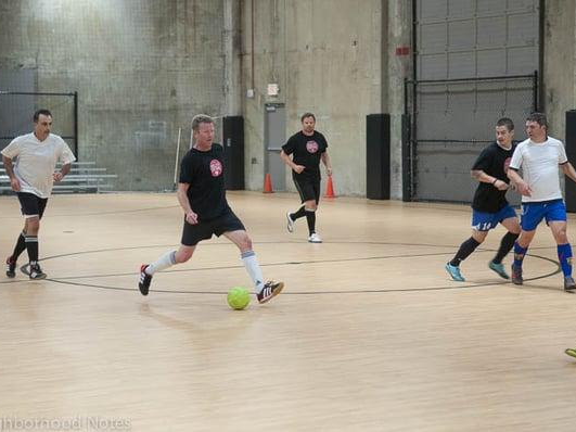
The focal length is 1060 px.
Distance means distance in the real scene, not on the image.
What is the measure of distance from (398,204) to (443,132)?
225 cm

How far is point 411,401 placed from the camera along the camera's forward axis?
715 cm

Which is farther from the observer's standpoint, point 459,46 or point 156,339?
point 459,46

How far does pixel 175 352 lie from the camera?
8895 mm

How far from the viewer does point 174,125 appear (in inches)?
1387

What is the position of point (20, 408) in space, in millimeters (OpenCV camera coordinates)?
(-1747, 1255, 6926)

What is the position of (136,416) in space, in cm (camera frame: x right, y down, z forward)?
(-96, 127, 673)

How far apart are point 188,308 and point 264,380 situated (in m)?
3.60

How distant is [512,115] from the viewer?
26053 mm

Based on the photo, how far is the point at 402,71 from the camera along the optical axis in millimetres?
29095

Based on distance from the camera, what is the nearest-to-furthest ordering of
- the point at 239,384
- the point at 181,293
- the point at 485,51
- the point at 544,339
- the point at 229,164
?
the point at 239,384, the point at 544,339, the point at 181,293, the point at 485,51, the point at 229,164

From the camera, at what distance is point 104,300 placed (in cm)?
1199

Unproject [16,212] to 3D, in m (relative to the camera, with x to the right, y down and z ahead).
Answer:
(-6.65, -0.09, 26.05)

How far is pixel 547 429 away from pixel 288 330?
3.89m

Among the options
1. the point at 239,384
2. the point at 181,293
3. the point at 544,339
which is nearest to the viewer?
the point at 239,384

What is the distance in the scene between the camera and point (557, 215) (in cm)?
1249

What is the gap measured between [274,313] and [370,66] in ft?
64.9

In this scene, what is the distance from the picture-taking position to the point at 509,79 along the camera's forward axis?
85.2 ft

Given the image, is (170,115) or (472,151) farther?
(170,115)

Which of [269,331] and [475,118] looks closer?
[269,331]

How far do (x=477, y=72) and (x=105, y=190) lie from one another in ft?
44.8

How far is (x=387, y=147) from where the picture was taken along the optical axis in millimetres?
29784

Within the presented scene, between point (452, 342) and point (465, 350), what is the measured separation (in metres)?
0.37
